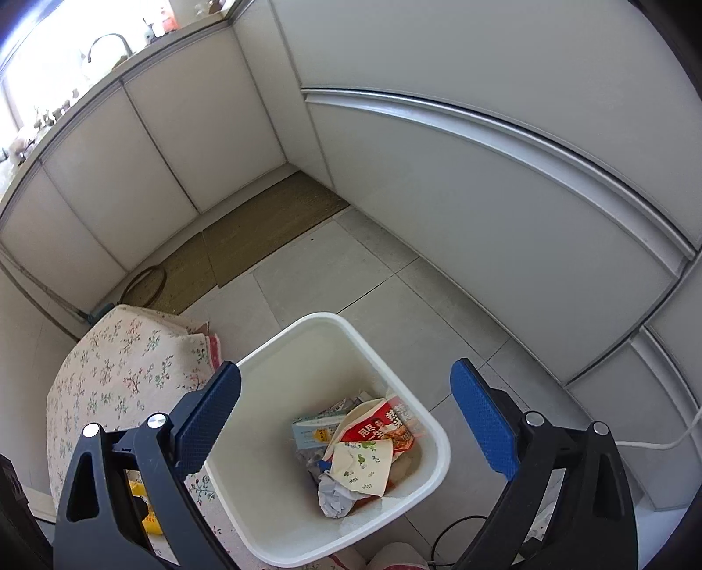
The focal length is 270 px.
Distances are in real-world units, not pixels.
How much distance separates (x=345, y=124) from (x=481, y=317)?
483mm

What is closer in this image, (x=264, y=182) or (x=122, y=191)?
(x=122, y=191)

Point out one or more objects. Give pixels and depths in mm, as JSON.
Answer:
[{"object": "paper cup", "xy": [363, 464], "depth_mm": 312}, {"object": "tiled floor", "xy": [333, 272], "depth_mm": 692}, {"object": "bin", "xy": [434, 438], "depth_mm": 200}]

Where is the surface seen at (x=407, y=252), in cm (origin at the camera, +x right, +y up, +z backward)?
(15.7, 9.5, -67.2)

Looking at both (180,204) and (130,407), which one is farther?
(180,204)

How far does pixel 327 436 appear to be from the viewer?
1.275 feet

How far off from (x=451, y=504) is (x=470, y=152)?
536 millimetres

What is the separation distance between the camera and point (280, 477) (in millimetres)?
324

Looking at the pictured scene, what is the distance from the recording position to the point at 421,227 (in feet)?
1.55

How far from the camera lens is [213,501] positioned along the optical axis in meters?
0.19

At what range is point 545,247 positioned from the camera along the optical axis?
9.65 inches

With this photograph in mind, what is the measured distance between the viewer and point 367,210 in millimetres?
640

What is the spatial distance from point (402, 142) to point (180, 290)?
83.0 cm

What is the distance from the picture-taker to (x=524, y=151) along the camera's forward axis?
0.653ft

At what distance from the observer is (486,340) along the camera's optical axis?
49.0 cm

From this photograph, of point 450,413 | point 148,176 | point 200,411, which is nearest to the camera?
point 200,411

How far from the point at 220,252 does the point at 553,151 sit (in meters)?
0.94

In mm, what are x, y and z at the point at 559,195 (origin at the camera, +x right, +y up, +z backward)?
(208, 92, -190)
